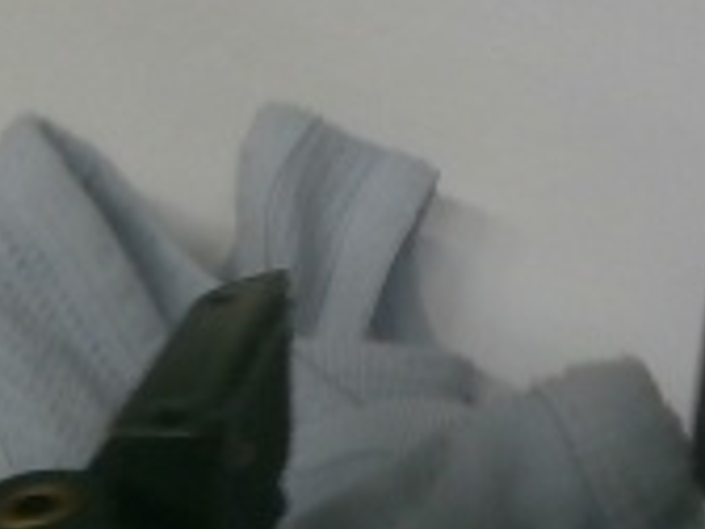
Compare the depth of the point at (337, 342) and the point at (430, 333); which is closer to the camera? The point at (337, 342).
Compare the depth of the point at (295, 140) and the point at (581, 505); which is closer to the camera? The point at (581, 505).
Compare the depth of the point at (39, 174) and the point at (665, 69); which is closer to the camera? The point at (39, 174).
Would you say the point at (14, 337) sits under 80 millimetres away from the camera? No.
The point at (337, 342) to the point at (14, 337), how far? 61 millimetres.
Between the point at (295, 140) and the point at (665, 69), what's the distance? 124 millimetres.
